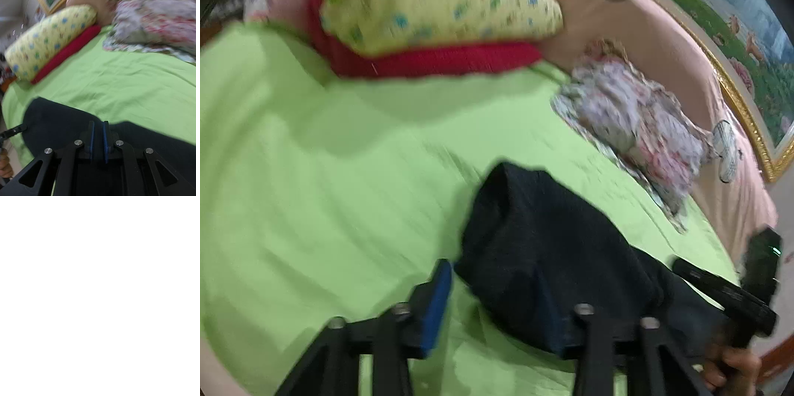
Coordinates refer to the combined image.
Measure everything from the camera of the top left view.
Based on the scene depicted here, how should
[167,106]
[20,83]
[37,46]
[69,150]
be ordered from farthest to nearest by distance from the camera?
[20,83] → [37,46] → [167,106] → [69,150]

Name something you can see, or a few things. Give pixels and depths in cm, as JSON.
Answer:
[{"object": "pants", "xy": [60, 121], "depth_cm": 19.5}, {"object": "sheet", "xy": [130, 89], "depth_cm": 19.9}]

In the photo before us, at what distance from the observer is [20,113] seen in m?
0.310

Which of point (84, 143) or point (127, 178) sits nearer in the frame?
point (127, 178)

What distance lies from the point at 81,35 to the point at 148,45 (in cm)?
33.3

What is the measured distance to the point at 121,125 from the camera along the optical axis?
6.29 inches

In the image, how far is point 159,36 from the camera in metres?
0.198

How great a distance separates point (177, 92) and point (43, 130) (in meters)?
0.301

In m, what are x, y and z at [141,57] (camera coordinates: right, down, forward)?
(0.124, -0.115, 0.245)

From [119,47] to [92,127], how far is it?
311mm

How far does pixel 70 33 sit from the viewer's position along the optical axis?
14.84 inches

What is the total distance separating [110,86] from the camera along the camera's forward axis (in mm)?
224

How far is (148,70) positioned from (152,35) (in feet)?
0.406

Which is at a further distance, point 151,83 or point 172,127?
point 151,83

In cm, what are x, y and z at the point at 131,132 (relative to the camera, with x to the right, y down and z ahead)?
(5.3, 5.5, 14.5)

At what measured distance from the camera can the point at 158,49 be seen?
0.228 m

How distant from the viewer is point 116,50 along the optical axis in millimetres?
314

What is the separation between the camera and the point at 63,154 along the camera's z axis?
6.1 cm
